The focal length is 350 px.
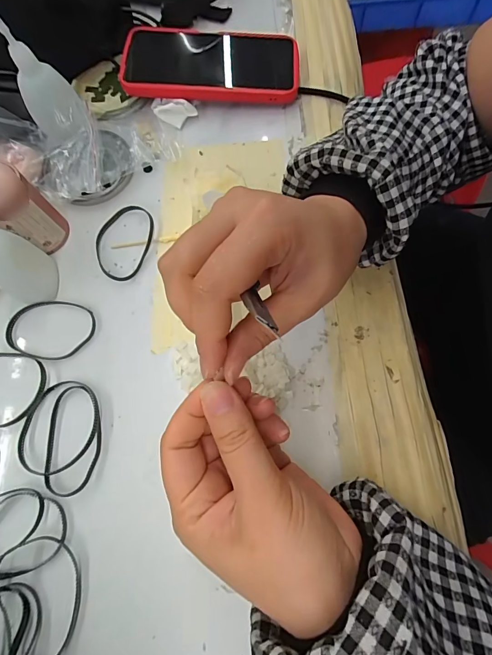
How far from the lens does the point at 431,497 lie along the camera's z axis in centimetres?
22.6

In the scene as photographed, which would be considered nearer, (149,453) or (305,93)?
(149,453)

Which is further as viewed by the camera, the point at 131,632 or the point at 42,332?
the point at 42,332

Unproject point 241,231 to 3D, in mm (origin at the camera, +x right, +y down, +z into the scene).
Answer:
(-1, -41, 151)

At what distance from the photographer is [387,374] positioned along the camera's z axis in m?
0.254

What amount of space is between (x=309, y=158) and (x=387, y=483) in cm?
21.5

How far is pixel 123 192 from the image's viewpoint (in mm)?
324

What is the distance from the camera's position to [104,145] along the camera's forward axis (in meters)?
0.345

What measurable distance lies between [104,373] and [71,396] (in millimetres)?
27

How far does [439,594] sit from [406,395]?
0.114m

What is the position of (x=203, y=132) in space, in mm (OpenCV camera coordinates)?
(-40, -192, 347)

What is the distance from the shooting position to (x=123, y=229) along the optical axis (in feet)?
1.046

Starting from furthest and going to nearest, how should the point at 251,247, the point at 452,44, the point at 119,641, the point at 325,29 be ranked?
the point at 325,29
the point at 452,44
the point at 119,641
the point at 251,247

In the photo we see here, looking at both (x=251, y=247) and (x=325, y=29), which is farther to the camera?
(x=325, y=29)

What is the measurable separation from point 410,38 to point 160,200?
1089 mm

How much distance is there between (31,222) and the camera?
0.285m

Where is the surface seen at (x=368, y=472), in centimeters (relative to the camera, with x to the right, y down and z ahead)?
(8.2, 9.5, 23.1)

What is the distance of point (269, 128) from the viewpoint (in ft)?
1.117

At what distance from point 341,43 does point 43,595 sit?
53.3 cm

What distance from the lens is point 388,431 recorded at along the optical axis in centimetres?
23.7

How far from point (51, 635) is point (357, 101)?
42.0cm

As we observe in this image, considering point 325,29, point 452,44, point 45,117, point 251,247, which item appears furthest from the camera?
point 325,29

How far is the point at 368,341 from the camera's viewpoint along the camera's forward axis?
264mm
